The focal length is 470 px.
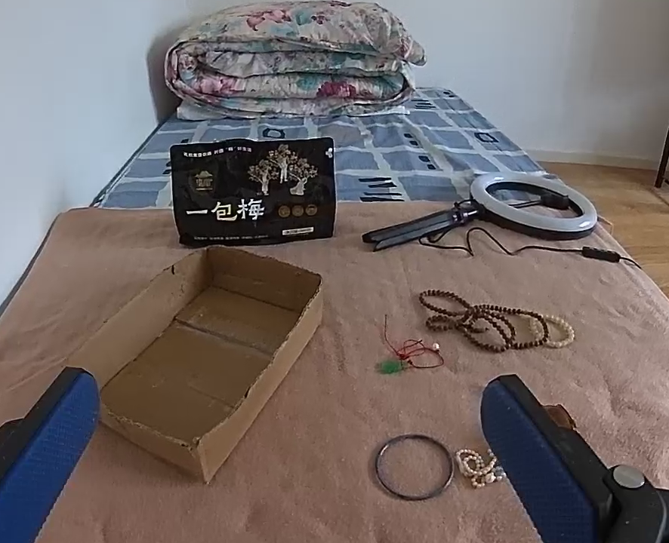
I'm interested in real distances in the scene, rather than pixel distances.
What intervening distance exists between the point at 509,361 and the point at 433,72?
58.80 inches

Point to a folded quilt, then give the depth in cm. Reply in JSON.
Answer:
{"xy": [291, 58], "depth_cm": 119.3}

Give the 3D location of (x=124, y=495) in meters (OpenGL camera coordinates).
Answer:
(-0.174, -0.196, -0.336)

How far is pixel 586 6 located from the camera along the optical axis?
152.8 cm

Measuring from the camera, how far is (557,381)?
1.514 feet

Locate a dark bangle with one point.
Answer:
(414, 467)

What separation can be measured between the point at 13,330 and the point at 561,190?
0.958 m

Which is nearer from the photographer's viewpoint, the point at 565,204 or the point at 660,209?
the point at 565,204

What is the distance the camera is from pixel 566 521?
7.1cm

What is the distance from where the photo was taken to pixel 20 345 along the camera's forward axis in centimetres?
46.1

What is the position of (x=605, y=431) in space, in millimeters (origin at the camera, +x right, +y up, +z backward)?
(283, -167, -401)

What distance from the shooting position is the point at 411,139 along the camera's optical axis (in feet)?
3.781

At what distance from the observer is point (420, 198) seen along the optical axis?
854 millimetres

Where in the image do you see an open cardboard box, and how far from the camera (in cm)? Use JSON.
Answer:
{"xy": [208, 363], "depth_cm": 46.8}

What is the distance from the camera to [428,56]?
164.3cm

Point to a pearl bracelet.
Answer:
(478, 465)

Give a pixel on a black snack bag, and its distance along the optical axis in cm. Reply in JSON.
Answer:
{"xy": [254, 201], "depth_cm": 64.9}

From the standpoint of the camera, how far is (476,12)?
5.082ft

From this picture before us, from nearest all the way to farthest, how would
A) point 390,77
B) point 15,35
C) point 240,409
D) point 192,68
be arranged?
point 240,409, point 15,35, point 192,68, point 390,77

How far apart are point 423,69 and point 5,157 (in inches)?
60.51

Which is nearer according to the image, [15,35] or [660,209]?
[15,35]

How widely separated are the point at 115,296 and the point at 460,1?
1636 millimetres

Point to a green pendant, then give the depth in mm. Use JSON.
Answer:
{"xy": [405, 356], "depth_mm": 497}
